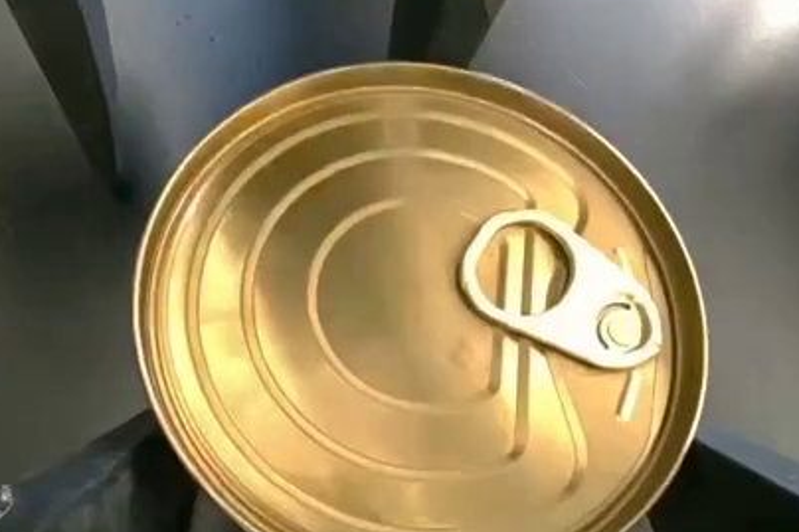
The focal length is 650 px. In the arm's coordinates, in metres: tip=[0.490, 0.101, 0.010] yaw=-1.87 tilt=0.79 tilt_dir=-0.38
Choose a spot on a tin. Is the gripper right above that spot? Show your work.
Tin: at (420, 307)
Going straight down, the gripper lands at: (425, 441)
Error right in the image ≈ -0.004 m
Error up in the image ≈ 0.011 m
Image right, in the arm's axes = (cos(yaw), sin(yaw)) = (cos(-1.87), sin(-1.87)) = (-0.295, -0.956)
Image up, in the arm's axes = (-sin(yaw), cos(yaw)) = (0.956, -0.295)
Move = error right · image right + error up · image up = -0.004 · (-0.295, -0.956) + 0.011 · (0.956, -0.295) = (0.012, 0.001) m
Target = tip + move = (0.490, 0.101) + (0.012, 0.001) = (0.502, 0.102) m
Length of the move = √(0.012² + 0.001²) = 0.012 m
Lined up (within 0.02 m)? 0.012 < 0.02, so yes
